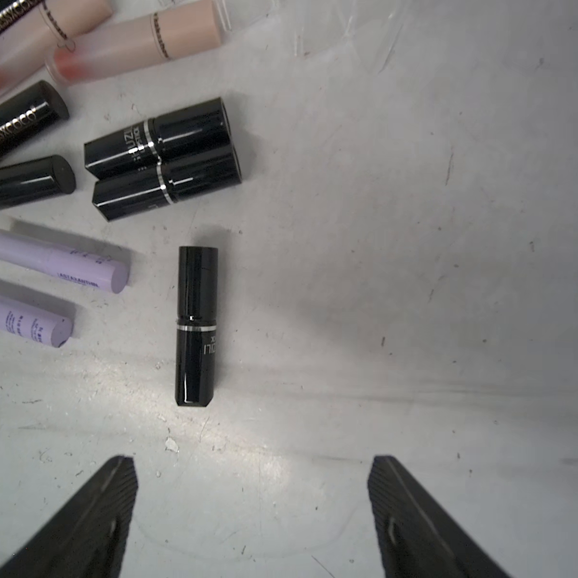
Operator: In the left-right direction, how far is the black lipstick at 195,348 from the fingers? A rough figure will do. Spell it out.
Robot: Left one inch.
Operator: Depth to the black lipstick at 195,348, please. A rough figure will do. Spell it out.
Robot: Six inches.
